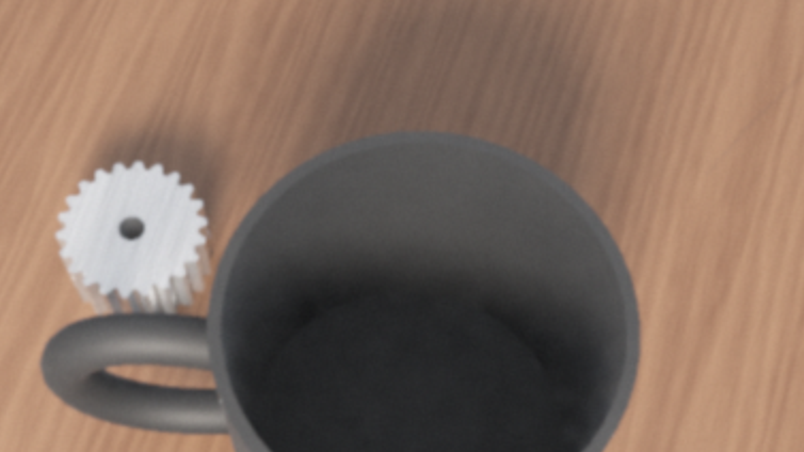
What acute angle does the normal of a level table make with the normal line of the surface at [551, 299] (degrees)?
89
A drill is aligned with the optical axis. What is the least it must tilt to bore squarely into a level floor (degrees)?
25
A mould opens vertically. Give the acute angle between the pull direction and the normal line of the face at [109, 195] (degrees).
0
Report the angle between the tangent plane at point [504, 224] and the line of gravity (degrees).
1
